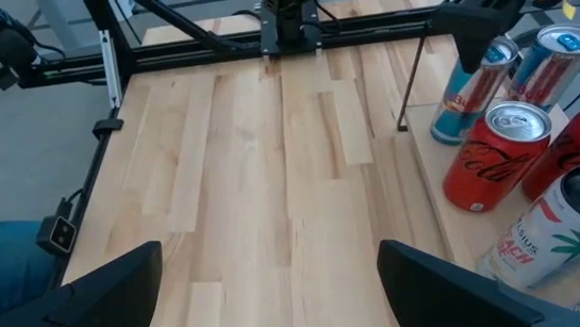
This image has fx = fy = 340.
| the red can at (508, 139) left/right of gripper | Right. |
| the red can at (508, 139) distance along gripper axis | 218 mm. |
